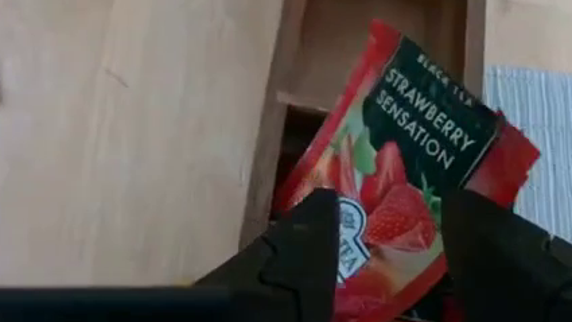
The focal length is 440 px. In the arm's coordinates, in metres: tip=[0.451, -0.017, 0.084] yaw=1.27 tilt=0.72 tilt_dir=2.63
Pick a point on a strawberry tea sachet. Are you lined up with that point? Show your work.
Strawberry tea sachet: pixel (407, 167)
Going straight down, the gripper lands at: (377, 207)
Offset right in the image ≈ 0.007 m
Offset up in the image ≈ 0.011 m
Image right, in the arm's axes = (cos(yaw), sin(yaw)) = (cos(1.27), sin(1.27)) = (0.296, 0.955)
Image up, in the arm's axes = (-sin(yaw), cos(yaw)) = (-0.955, 0.296)
Move = offset right · image right + offset up · image up = 0.007 · (0.296, 0.955) + 0.011 · (-0.955, 0.296) = (-0.008, 0.010) m
Target = tip + move = (0.451, -0.017) + (-0.008, 0.010) = (0.443, -0.007) m
Distance to move = √((-0.008)² + 0.010²) = 0.013 m
Lined up (within 0.02 m)? 0.013 < 0.02, so yes
